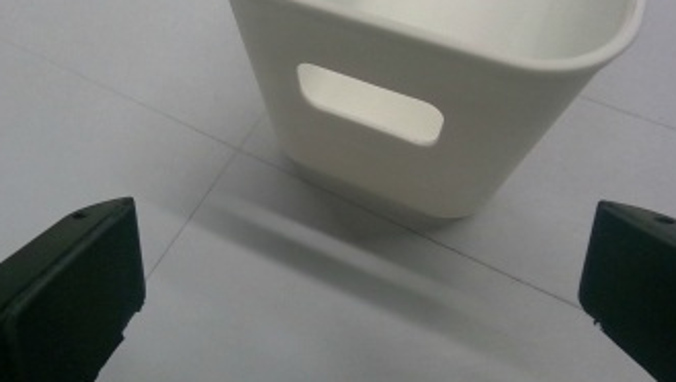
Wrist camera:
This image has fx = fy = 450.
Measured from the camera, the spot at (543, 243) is 6.8in away.
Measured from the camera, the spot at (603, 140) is 7.7in away.
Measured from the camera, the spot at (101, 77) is 8.2in away.
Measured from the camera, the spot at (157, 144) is 7.6in away.
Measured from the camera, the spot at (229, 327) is 6.2in away.
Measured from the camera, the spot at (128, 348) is 6.1in away.
